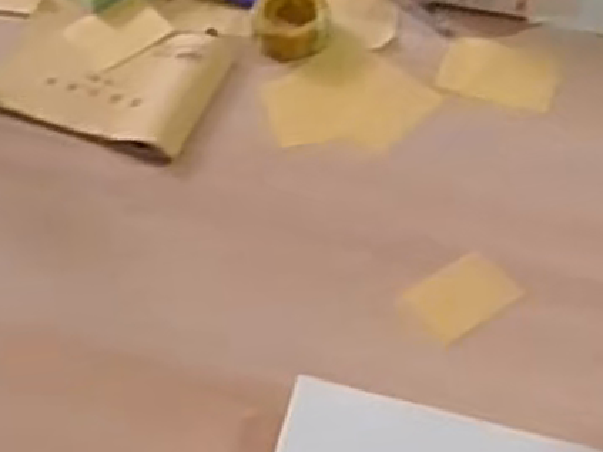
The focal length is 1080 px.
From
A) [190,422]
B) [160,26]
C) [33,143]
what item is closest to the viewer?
[190,422]

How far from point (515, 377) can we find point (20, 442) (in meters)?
0.336

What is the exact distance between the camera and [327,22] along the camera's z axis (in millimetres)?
954

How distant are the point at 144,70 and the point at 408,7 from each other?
246 millimetres

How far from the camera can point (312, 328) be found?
75.1 cm

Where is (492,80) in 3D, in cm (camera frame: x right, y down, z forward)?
(15.5, -11.9, 92.9)

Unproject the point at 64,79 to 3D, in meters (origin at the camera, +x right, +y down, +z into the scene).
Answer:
(-0.201, -0.125, 0.902)

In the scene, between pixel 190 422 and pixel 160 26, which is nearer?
pixel 190 422

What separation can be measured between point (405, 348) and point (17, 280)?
28.6 centimetres

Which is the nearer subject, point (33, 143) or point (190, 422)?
point (190, 422)

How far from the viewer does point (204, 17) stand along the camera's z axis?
0.961 m

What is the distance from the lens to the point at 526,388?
29.20 inches

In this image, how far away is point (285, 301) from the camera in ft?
2.498

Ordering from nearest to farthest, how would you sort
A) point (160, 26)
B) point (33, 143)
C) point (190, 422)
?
point (190, 422) < point (33, 143) < point (160, 26)

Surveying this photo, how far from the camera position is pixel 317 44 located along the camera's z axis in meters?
0.946

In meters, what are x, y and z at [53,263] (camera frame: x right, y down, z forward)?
(-0.186, 0.028, 0.791)

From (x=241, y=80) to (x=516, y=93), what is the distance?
0.226 metres

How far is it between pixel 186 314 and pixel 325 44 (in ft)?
1.005

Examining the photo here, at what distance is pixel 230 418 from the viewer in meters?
0.713

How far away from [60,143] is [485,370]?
1.231 ft

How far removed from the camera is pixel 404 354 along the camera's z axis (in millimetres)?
754

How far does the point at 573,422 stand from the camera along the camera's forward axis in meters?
0.724
